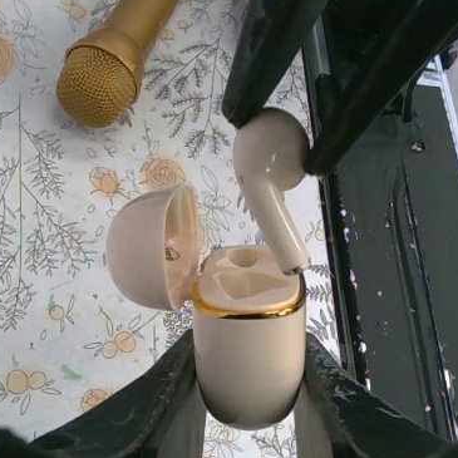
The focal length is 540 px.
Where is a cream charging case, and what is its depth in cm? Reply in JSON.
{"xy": [249, 300], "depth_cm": 9.9}
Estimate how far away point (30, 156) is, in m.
0.333
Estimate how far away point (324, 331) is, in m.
0.361
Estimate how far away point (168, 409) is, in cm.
9.0
